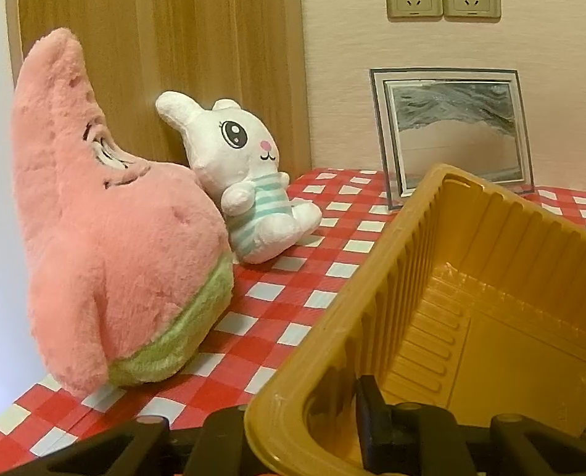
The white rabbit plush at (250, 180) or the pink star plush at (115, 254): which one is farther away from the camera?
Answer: The white rabbit plush.
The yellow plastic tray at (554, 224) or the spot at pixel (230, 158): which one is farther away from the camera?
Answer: The spot at pixel (230, 158).
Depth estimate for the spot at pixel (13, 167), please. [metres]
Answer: Approx. 0.27 m.
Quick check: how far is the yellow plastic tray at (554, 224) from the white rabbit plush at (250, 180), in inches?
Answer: Approx. 10 in.
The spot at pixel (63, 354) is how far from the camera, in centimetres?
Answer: Approx. 21 cm.
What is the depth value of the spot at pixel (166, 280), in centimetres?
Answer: Approx. 26 cm.
